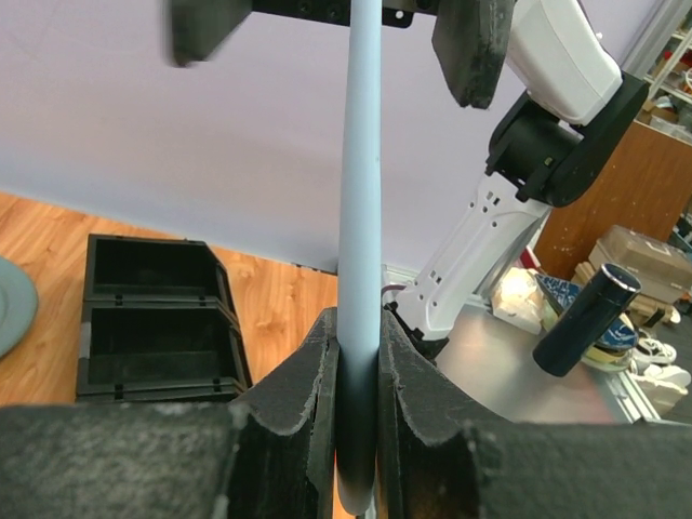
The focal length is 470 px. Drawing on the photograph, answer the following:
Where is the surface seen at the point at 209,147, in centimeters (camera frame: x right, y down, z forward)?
(-21.6, -17.7, 74.9)

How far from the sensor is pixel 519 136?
17.41 inches

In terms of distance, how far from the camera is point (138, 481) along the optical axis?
31mm

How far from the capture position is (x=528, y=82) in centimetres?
36.5

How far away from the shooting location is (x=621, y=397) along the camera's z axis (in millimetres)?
810

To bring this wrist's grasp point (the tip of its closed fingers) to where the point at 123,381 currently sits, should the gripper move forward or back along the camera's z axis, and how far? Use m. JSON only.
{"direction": "forward", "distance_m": 0.378}

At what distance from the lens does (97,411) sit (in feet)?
0.113

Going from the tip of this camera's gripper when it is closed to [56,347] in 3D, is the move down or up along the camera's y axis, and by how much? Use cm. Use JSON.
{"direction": "down", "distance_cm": 8.1}

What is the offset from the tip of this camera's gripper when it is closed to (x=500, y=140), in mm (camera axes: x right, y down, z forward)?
(148, -137, 307)

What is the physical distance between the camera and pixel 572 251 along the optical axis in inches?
99.86

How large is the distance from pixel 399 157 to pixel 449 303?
12.99 inches

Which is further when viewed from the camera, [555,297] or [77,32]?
[555,297]

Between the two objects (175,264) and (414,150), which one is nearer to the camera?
(175,264)

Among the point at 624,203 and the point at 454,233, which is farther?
the point at 624,203

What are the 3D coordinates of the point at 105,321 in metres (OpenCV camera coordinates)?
(-0.262, 0.068, 0.516)

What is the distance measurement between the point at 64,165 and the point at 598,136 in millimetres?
758

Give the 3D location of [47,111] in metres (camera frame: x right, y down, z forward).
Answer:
(-0.443, -0.219, 0.704)

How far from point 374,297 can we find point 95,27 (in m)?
0.715

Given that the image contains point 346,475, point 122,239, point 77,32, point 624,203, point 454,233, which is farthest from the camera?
point 624,203

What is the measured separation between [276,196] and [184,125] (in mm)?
180

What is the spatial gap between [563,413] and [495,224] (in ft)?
1.406

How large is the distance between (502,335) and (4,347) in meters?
0.735

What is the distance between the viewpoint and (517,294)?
2.888 feet

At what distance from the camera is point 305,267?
0.894 m

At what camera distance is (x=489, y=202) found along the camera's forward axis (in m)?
0.476

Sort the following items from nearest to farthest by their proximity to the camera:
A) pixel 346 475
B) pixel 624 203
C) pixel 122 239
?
1. pixel 346 475
2. pixel 122 239
3. pixel 624 203

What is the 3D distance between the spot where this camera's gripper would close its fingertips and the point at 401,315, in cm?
42.0
